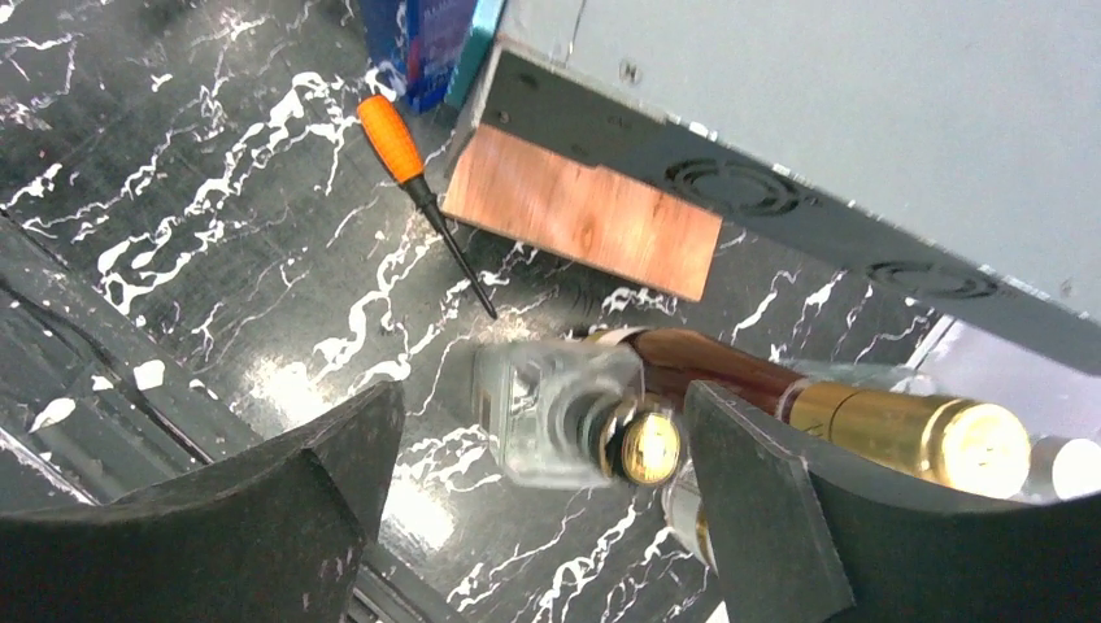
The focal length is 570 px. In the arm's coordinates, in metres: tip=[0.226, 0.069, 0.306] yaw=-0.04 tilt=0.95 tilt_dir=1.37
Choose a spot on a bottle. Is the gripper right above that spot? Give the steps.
Bottle: at (583, 431)
Spot straight below the gripper: (459, 365)
Gap right in the picture ≈ 0.035 m
Gap up in the picture ≈ -0.024 m
Picture right, in the arm's axes = (cos(yaw), sin(yaw)) = (cos(-0.04), sin(-0.04)) = (0.999, -0.040)
Picture up, in the arm's axes = (-sin(yaw), cos(yaw)) = (0.040, 0.999)
Move = gap right * picture right + gap up * picture up = 0.035 * (0.999, -0.040) + (-0.024) * (0.040, 0.999) = (0.034, -0.025) m
Goal = tip + move = (0.226, 0.069) + (0.034, -0.025) = (0.260, 0.044) m
Length of the move = sqrt(0.034^2 + (-0.025)^2) = 0.042 m
Lined up (within 0.02 m)? 0.042 >= 0.02, so no
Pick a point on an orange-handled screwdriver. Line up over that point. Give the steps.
Orange-handled screwdriver: at (383, 126)
Spot straight below the gripper: (459, 365)
Gap right in the picture ≈ -0.059 m
Gap up in the picture ≈ 0.173 m
Picture right, in the arm's axes = (cos(yaw), sin(yaw)) = (cos(-0.04), sin(-0.04)) = (0.999, -0.040)
Picture up, in the arm's axes = (-sin(yaw), cos(yaw)) = (0.040, 0.999)
Move = gap right * picture right + gap up * picture up = -0.059 * (0.999, -0.040) + 0.173 * (0.040, 0.999) = (-0.052, 0.175) m
Goal = tip + move = (0.226, 0.069) + (-0.052, 0.175) = (0.174, 0.244) m
Length of the move = sqrt((-0.052)^2 + 0.175^2) = 0.183 m
Lined up already (within 0.02 m)? 0.183 >= 0.02, so no
